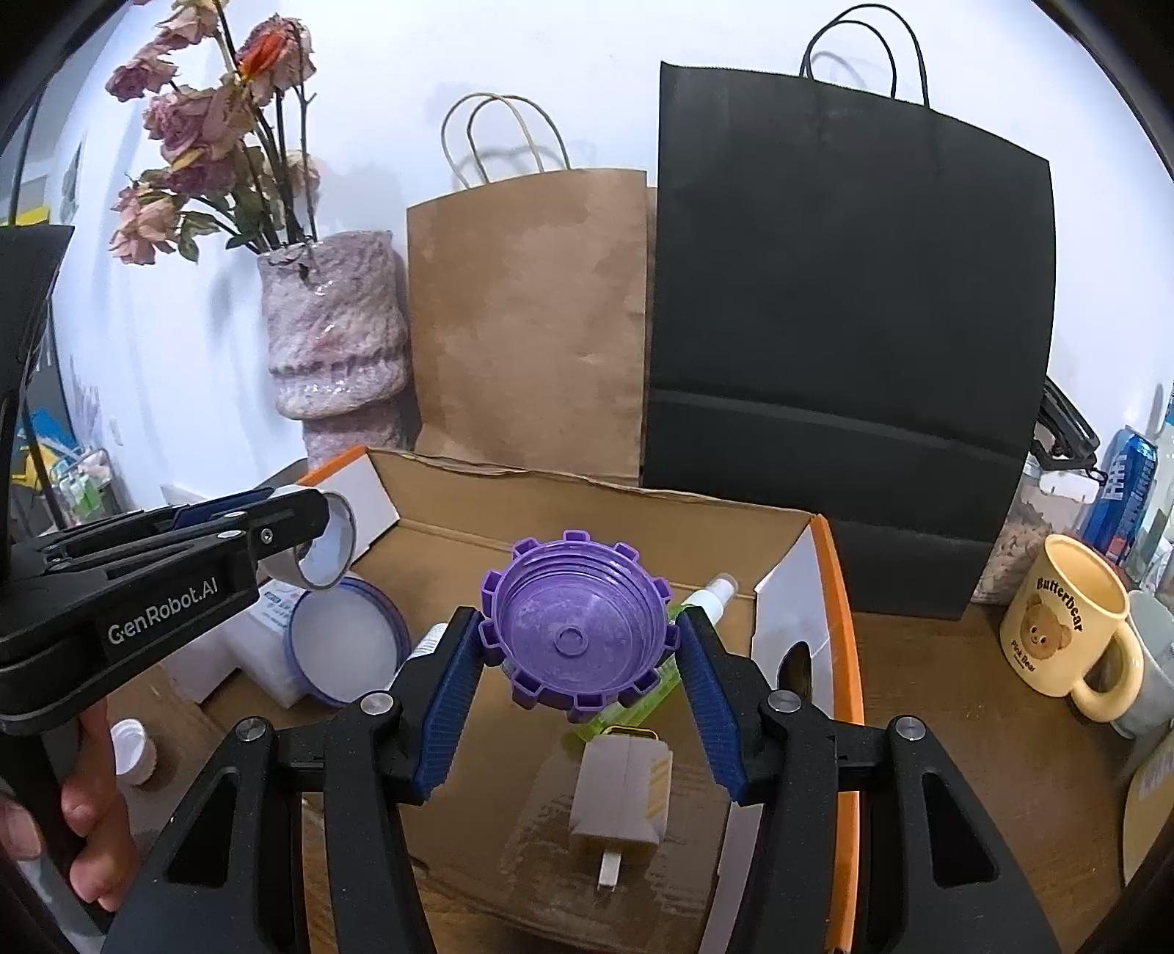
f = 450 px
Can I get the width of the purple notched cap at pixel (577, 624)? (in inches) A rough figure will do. Just about 2in.
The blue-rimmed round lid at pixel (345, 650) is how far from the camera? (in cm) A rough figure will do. That's 19cm.
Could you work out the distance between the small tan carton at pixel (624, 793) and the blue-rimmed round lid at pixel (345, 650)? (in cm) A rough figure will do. My estimate is 15cm.
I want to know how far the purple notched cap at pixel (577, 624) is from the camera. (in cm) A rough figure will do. It's about 12cm away.
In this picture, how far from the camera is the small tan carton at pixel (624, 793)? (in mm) That's 129mm.
